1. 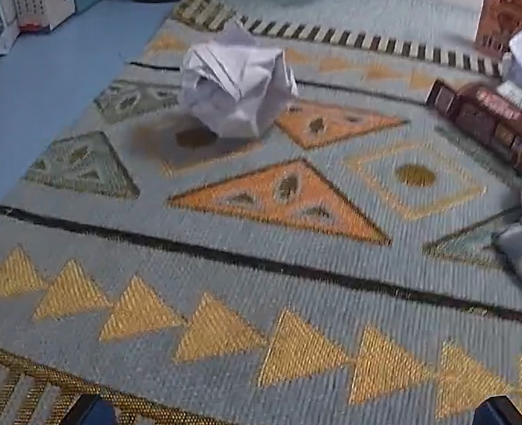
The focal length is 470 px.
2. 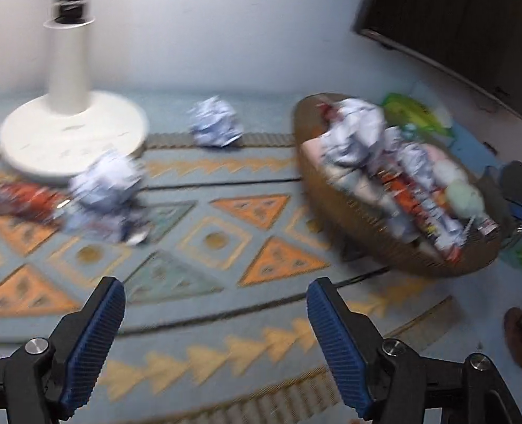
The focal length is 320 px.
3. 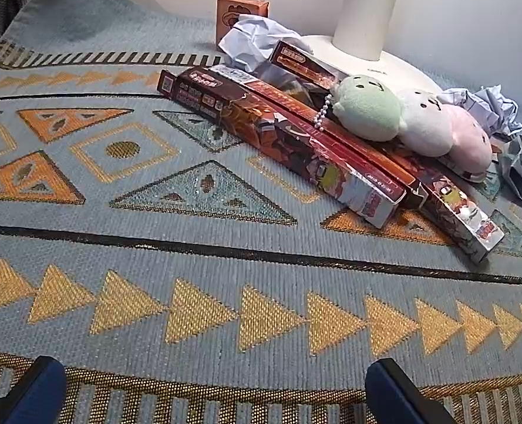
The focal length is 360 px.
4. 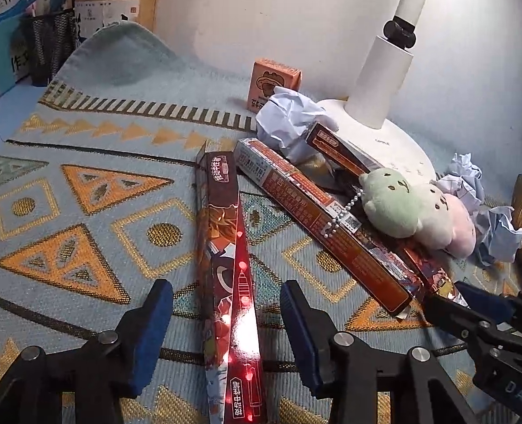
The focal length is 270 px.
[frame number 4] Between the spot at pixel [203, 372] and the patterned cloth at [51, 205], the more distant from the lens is the patterned cloth at [51, 205].
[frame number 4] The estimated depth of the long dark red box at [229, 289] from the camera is 11 cm.
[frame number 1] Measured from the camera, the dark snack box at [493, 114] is 21 cm away.
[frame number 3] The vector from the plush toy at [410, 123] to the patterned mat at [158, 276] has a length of 16 cm.
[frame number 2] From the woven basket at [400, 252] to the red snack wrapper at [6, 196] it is 30 cm.
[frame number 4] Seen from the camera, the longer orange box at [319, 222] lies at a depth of 17 cm.
